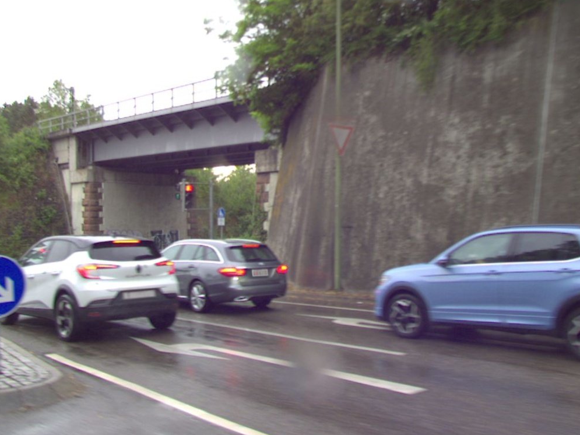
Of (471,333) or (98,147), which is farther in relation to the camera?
(98,147)

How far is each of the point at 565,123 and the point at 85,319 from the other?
894 centimetres

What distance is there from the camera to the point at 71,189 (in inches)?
1625

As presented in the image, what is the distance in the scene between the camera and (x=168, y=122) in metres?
34.1

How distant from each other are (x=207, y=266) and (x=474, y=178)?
5.66m

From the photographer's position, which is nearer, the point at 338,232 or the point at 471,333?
the point at 471,333

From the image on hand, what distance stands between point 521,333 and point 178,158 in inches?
1314

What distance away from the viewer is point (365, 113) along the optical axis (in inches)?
567

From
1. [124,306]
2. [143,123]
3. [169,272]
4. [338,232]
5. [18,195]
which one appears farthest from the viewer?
[18,195]

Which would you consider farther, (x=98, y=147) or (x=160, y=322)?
(x=98, y=147)

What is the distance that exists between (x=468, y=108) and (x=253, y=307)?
6148 mm

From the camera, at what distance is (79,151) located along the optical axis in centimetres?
4086

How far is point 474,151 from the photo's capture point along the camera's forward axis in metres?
12.0

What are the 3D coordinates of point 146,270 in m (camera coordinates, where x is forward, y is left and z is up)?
(8.62, 2.14, -0.78)

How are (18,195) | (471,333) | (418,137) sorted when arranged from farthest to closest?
(18,195), (418,137), (471,333)

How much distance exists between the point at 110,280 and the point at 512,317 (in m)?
5.43

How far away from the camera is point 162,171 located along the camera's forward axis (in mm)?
44924

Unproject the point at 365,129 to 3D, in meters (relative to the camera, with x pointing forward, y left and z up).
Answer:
(14.27, -1.84, 2.08)

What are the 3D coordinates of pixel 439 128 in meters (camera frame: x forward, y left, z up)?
(12.71, -3.25, 1.87)

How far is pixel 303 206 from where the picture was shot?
15.6 metres

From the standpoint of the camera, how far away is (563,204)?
10.5 metres

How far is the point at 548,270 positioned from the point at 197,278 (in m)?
6.67

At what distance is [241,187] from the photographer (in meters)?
57.4
